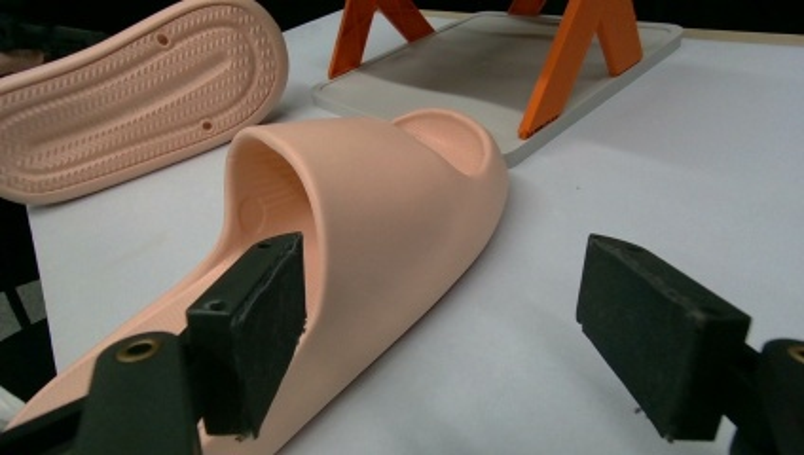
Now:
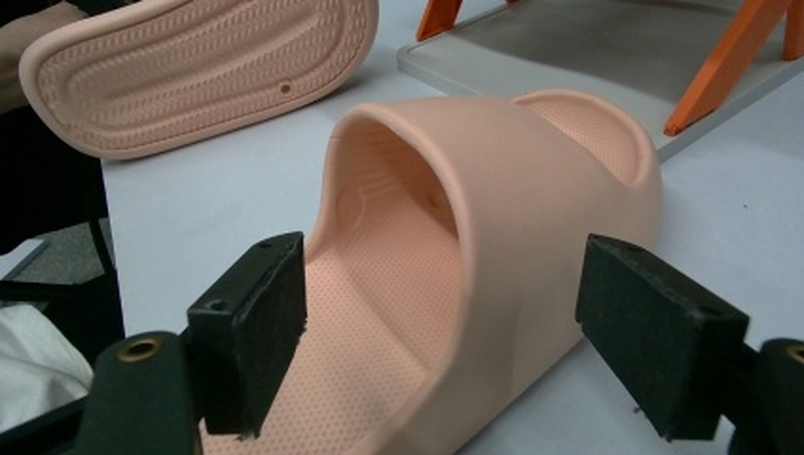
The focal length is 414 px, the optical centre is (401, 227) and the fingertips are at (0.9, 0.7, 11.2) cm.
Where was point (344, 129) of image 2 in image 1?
[236, 150]
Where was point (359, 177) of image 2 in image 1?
[257, 189]
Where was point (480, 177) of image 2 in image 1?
[334, 177]
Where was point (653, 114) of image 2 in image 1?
[513, 124]
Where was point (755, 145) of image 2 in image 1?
[590, 141]
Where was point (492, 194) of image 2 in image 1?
[342, 190]
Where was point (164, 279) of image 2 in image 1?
[93, 304]
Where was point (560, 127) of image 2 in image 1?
[422, 137]
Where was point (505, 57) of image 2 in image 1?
[403, 88]
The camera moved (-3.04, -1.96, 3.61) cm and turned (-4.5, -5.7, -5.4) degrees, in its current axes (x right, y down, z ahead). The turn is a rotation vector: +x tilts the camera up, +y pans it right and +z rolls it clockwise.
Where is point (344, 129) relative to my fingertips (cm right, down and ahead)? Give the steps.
Same point in image 1: (236, 150)
Lens distortion: small
With the camera's turn undone = (236, 150) rotated by (4.5, 5.7, 5.4) degrees = (289, 106)
Disparity in x = 289 - 344 = -55 px
Pixels from centre = 289 - 401 = -112 px
Depth = (focal length * move right - pixels from centre * move ahead) / disparity = (414 * (-3.04) - (-112) * 3.61) / (-55) = (-1258.56 - (-404.32)) / (-55) = -854.24 / (-55) = 15.5 cm
Right of the camera = (x - centre x) * depth / focal length = (344 - 401) * 15.5 / 414 = -2.1 cm
Down from the camera = (y - centre y) * depth / focal length = (129 - 227) * 15.5 / 414 = -3.7 cm
From the fingertips = (right, down, depth) - fingertips = (-2.1, -3.7, 15.5) - (0.9, 0.7, 11.2) = (-3.0, -4.4, 4.3) cm
Between the fingers? no
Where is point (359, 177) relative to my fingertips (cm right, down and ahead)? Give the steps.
Same point in image 1: (257, 189)
Lens distortion: small
With the camera's turn undone = (257, 189) rotated by (4.5, 5.7, 5.4) degrees = (306, 146)
Disparity in x = 306 - 359 = -53 px
Pixels from centre = 306 - 401 = -95 px
Depth = (focal length * move right - pixels from centre * move ahead) / disparity = (414 * (-3.04) - (-95) * 3.61) / (-53) = (-1258.56 - (-342.95)) / (-53) = -915.61 / (-53) = 17.3 cm
Right of the camera = (x - centre x) * depth / focal length = (359 - 401) * 17.3 / 414 = -1.8 cm
Down from the camera = (y - centre y) * depth / focal length = (177 - 227) * 17.3 / 414 = -2.1 cm
From the fingertips = (right, down, depth) - fingertips = (-1.8, -2.1, 17.3) - (0.9, 0.7, 11.2) = (-2.7, -2.8, 6.1) cm
Between the fingers? no
